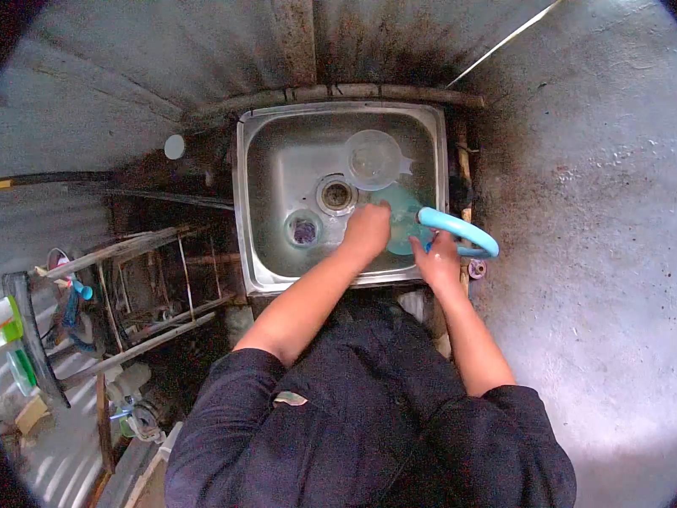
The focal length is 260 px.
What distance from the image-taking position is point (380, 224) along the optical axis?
44.0 centimetres

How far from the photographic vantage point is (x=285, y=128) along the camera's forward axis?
543mm

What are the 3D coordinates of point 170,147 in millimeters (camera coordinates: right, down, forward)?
(-607, -383, 735)

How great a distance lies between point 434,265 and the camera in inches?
17.49

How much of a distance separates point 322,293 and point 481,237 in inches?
10.01

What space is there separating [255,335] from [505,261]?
0.51 m

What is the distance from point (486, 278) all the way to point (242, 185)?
61.6 cm

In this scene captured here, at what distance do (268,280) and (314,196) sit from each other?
0.25 meters

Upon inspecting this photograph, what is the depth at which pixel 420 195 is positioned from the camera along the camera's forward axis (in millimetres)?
591

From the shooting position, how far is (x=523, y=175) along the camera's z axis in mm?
393

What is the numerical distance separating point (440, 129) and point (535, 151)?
0.24m

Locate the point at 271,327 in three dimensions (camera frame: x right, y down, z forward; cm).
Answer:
(-9.2, 9.8, 33.5)

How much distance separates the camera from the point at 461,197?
1.865ft

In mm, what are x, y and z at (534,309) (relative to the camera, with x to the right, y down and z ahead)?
(370, 105, 384)

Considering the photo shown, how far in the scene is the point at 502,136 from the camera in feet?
1.46

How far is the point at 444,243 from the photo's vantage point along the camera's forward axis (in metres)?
0.44

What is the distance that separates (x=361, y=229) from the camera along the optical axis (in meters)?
0.43

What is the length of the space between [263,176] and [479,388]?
0.63 metres
